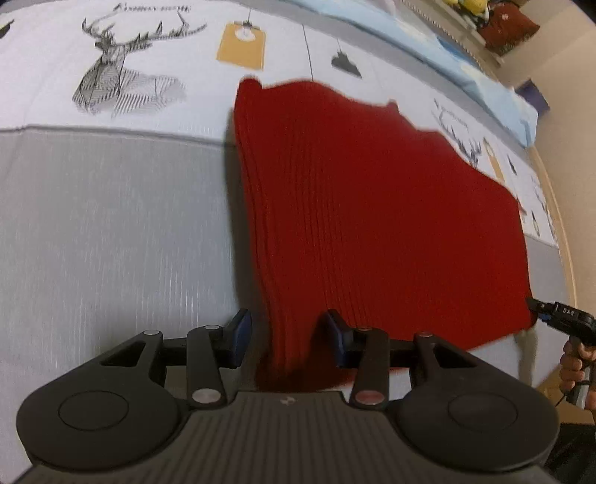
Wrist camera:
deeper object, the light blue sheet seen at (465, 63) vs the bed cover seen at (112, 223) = light blue sheet
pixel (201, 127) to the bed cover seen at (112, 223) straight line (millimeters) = 117
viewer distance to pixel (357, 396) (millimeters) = 61
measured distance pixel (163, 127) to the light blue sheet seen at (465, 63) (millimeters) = 986
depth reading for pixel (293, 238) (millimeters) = 180
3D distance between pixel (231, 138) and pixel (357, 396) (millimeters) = 232
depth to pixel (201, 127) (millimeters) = 225
